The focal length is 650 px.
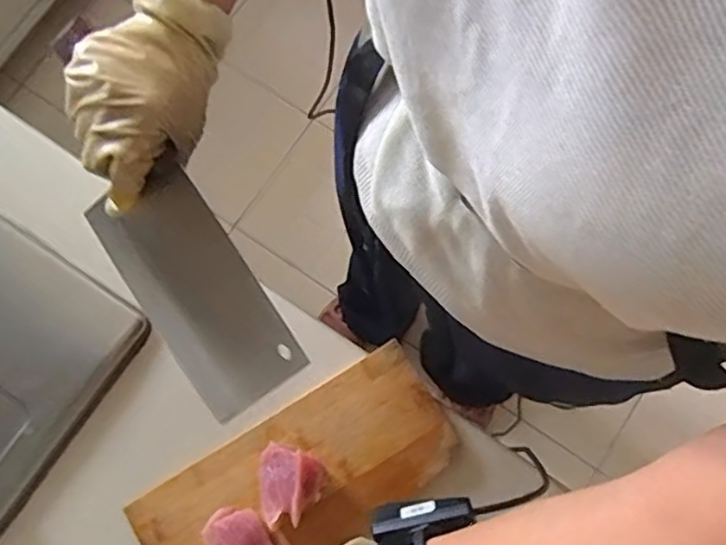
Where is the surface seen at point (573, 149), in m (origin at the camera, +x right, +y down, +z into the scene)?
(0.072, -0.041, 0.225)

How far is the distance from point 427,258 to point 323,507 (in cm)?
26.4

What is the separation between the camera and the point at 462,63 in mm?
267

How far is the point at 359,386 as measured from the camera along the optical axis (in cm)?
57.3

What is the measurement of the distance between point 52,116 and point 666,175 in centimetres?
153.7

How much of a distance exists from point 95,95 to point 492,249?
0.888 ft

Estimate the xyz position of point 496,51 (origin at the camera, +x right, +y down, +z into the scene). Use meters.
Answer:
(0.050, -0.082, 0.248)

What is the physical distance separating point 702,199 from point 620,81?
0.144ft

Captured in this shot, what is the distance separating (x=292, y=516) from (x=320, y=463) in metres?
0.047

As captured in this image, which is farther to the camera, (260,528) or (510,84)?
(260,528)

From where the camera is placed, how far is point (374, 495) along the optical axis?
0.549 meters

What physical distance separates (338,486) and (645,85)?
17.21 inches

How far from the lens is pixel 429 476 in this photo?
1.811ft

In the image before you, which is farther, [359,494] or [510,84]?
[359,494]

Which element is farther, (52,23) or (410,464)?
(52,23)

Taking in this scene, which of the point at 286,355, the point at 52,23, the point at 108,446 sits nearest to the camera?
the point at 286,355

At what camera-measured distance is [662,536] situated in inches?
10.95

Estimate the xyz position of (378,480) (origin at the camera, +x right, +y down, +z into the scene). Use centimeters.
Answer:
(1.4, 18.0, 55.2)

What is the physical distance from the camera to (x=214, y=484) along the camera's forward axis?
55.4cm

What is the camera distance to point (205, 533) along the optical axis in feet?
1.742

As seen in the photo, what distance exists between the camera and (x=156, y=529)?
21.35 inches

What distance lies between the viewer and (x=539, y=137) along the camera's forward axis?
9.37 inches

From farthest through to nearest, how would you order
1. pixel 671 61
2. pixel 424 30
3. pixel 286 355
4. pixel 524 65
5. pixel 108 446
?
1. pixel 108 446
2. pixel 286 355
3. pixel 424 30
4. pixel 524 65
5. pixel 671 61
